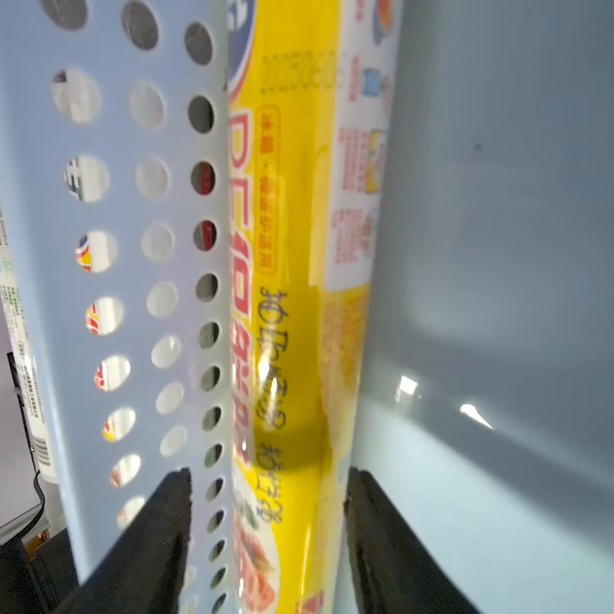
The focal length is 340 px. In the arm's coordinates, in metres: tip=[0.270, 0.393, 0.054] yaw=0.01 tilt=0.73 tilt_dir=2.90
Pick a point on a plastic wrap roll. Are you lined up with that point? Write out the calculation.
Plastic wrap roll: pixel (311, 52)
Spot straight below the gripper: (280, 500)
Gap right in the picture ≈ 0.009 m
Gap up in the picture ≈ 0.096 m
Picture right, in the arm's axes = (cos(yaw), sin(yaw)) = (cos(0.01), sin(0.01)) = (1.000, 0.010)
Picture up, in the arm's axes = (-sin(yaw), cos(yaw)) = (-0.010, 1.000)
Move = gap right × picture right + gap up × picture up = 0.009 × (1.000, 0.010) + 0.096 × (-0.010, 1.000) = (0.008, 0.096) m
Goal = tip + move = (0.270, 0.393) + (0.008, 0.096) = (0.278, 0.489) m
Length of the move = √(0.008² + 0.096²) = 0.096 m
Lined up (within 0.02 m)? 0.096 ≥ 0.02, so no
